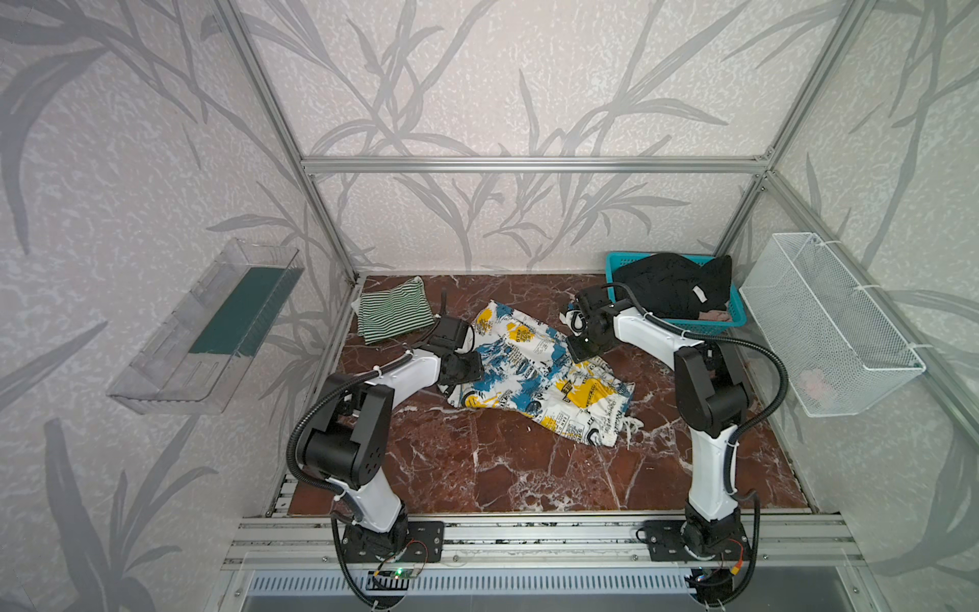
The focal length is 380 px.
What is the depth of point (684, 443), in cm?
88.4
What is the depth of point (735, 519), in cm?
65.3
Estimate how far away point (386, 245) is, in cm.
119.9
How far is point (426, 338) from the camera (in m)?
0.776
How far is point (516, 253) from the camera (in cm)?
123.1
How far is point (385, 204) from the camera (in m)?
1.082
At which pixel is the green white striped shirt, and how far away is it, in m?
(384, 313), 1.103 m
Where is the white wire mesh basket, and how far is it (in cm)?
(829, 362), 78.5 cm
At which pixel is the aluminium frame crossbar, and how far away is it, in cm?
(311, 164), 95.7 cm
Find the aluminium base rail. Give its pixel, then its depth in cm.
(262, 542), 76.3 cm
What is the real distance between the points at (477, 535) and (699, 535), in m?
0.422
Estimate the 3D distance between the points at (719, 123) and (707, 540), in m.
0.906
